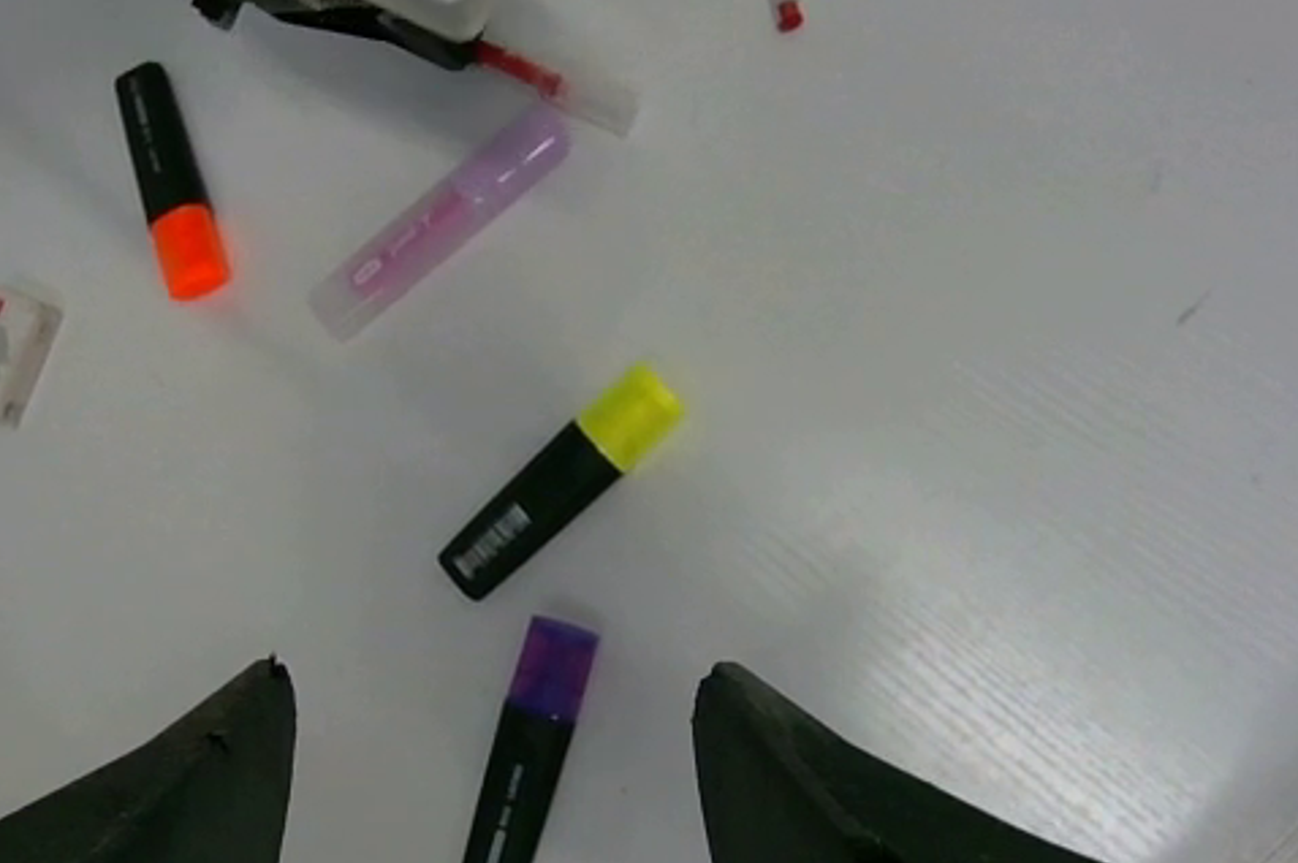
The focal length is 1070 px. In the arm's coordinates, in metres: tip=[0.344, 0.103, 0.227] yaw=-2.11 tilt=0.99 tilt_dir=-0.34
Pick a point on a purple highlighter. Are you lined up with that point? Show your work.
Purple highlighter: at (528, 150)
Where the gripper would land if lowered vertically: (695, 658)
Error right in the picture ≈ -0.055 m
Error up in the picture ≈ 0.190 m
Picture right, in the arm's axes = (cos(yaw), sin(yaw)) = (cos(-2.11), sin(-2.11)) = (-0.513, -0.858)
Picture up, in the arm's axes = (-sin(yaw), cos(yaw)) = (0.858, -0.513)
Move = error right * picture right + error up * picture up = -0.055 * (-0.513, -0.858) + 0.190 * (0.858, -0.513) = (0.191, -0.050) m
New position = tip + move = (0.344, 0.103) + (0.191, -0.050) = (0.535, 0.053) m
Length of the move = sqrt(0.191^2 + (-0.050)^2) = 0.197 m
Lined up (within 0.02 m)? 0.197 >= 0.02, so no
